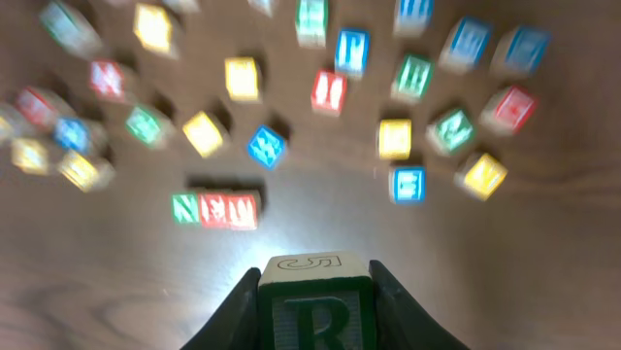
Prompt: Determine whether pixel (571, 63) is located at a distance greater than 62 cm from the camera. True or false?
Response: false

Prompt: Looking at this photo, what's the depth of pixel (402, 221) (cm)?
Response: 35.3

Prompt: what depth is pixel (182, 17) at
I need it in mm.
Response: 345

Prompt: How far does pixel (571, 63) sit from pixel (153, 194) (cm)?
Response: 47.8

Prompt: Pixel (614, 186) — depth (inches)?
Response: 13.1

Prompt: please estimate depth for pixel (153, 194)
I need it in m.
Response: 0.370

